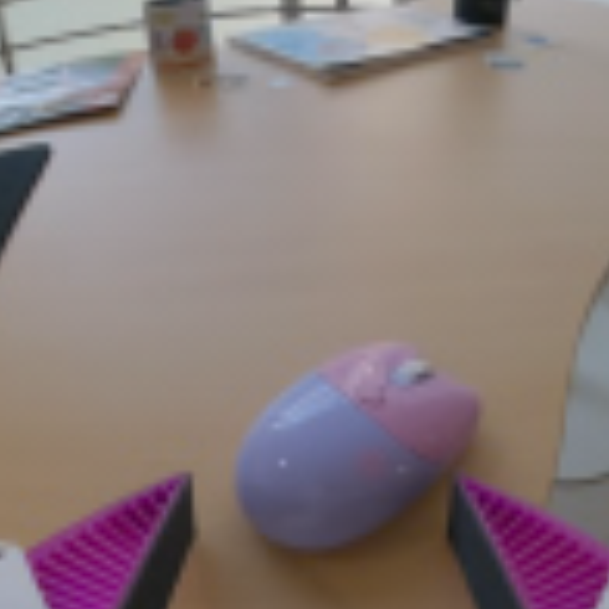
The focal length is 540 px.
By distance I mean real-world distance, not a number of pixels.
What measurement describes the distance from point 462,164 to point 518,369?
0.191m

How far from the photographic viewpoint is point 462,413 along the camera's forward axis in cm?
20.1

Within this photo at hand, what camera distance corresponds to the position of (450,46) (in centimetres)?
57.5

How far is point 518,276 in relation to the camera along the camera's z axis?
0.290m

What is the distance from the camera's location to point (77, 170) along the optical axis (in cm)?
40.3

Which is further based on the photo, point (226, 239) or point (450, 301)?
point (226, 239)

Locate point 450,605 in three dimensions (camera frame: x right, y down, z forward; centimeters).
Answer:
(5.1, 10.8, 16.8)

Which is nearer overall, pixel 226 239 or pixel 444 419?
pixel 444 419

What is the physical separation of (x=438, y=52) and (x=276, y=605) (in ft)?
1.908

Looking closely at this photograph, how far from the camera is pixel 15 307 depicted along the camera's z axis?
28.9 cm

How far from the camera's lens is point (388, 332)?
0.265m

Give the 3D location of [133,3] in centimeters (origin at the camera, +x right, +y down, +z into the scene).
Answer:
(-62.6, -108.1, 167.9)

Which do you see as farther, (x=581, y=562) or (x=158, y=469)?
(x=158, y=469)

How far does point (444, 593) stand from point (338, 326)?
139 mm

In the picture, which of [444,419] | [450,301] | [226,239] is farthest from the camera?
[226,239]

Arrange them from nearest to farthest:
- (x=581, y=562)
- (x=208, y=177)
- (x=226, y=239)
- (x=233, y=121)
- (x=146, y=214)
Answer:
(x=581, y=562)
(x=226, y=239)
(x=146, y=214)
(x=208, y=177)
(x=233, y=121)

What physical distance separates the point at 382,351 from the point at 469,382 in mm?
52

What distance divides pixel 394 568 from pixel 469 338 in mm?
122

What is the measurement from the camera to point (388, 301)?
0.281m

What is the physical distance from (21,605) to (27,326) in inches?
8.93

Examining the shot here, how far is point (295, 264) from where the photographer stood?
12.01 inches

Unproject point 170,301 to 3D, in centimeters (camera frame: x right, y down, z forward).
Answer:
(-7.2, -0.1, 28.8)

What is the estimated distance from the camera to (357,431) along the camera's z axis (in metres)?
0.187
